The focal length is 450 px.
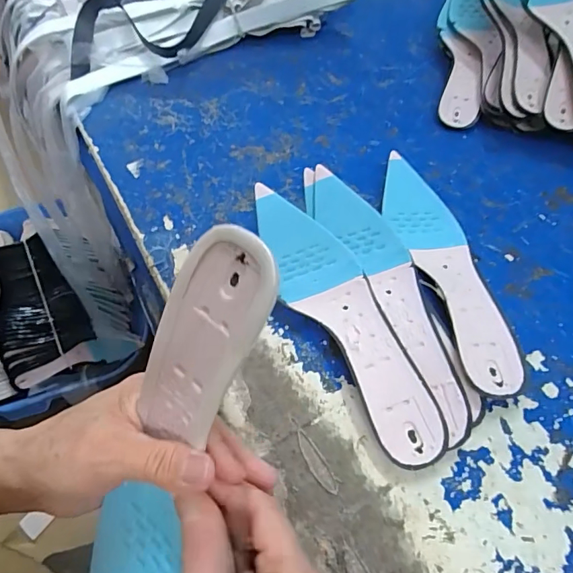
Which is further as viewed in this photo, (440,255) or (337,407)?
(440,255)

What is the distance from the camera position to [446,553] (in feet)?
0.954

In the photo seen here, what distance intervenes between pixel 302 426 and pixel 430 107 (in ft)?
1.414

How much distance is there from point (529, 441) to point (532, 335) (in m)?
0.091

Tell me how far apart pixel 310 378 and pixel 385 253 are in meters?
0.129

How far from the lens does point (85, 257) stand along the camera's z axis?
827 mm

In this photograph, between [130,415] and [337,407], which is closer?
[130,415]

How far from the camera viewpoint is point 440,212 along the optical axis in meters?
0.439

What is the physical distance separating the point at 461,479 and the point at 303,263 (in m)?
0.203

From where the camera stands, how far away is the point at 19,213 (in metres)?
1.113

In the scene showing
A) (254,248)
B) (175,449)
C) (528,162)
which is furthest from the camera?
(528,162)

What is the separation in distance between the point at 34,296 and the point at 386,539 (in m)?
0.924

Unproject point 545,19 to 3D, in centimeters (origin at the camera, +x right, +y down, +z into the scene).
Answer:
(28.1, -29.0, 48.8)

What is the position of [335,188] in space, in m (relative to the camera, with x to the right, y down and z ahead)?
(0.046, -0.091, 0.417)

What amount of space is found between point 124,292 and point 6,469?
644 millimetres

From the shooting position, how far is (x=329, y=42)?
659mm

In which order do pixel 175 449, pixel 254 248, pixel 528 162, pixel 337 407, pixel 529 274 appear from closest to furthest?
pixel 254 248
pixel 175 449
pixel 337 407
pixel 529 274
pixel 528 162

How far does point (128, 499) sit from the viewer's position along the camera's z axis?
0.868ft

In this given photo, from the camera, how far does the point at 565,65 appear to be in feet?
1.588

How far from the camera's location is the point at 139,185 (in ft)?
1.620

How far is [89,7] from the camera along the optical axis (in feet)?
1.999

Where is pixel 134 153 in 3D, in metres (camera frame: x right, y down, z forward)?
(-0.179, -0.156, 0.527)
